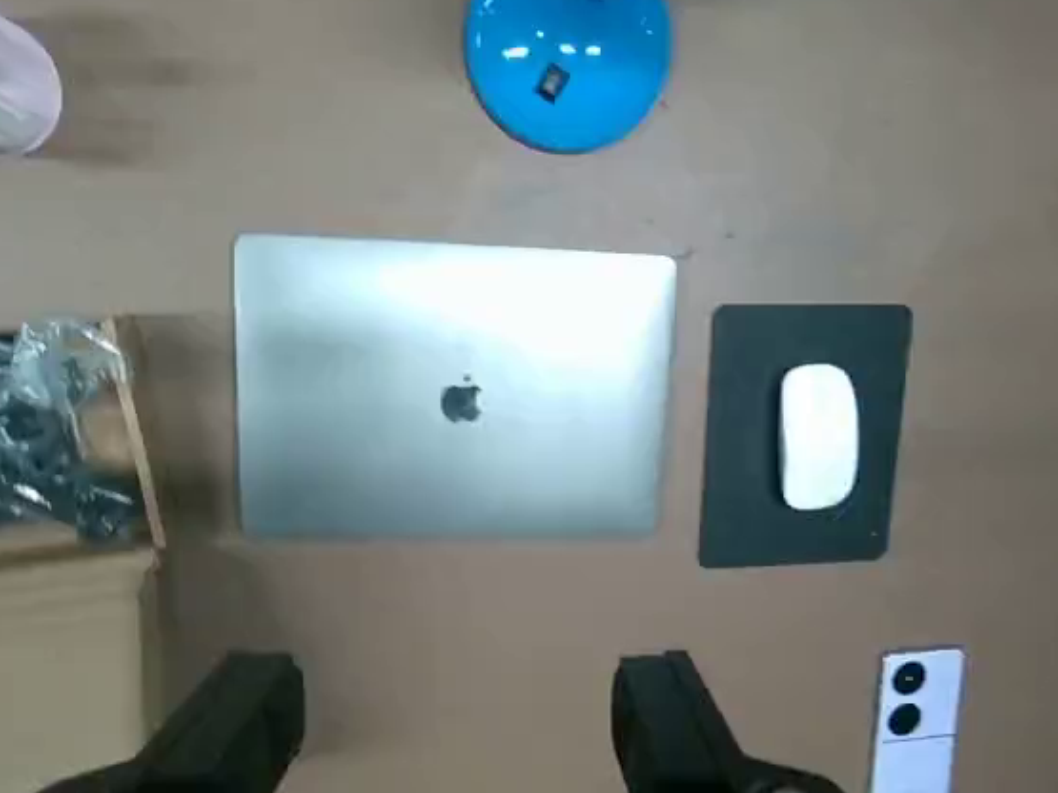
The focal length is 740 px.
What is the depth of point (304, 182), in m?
0.489
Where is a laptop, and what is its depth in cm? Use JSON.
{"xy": [454, 391], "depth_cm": 52.5}
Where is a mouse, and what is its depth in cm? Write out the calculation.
Position in the image: (816, 435)
Edge pixels: (819, 365), (819, 509)
Span in the image = 509 − 365 = 144 px
Real span ≈ 11.3 cm
Depth = focal length × real span / span in the image = 740 × 11.3 / 144 = 58.1 cm
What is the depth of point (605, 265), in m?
0.521
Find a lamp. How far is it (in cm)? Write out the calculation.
Position in the image: (569, 48)
Edge pixels: (466, 62), (670, 62)
Span in the image = 670 − 466 = 204 px
Real span ≈ 13.8 cm
Depth = focal length × real span / span in the image = 740 × 13.8 / 204 = 50.1 cm
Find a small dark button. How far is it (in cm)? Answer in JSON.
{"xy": [551, 84], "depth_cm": 46.4}
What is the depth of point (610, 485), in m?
0.555
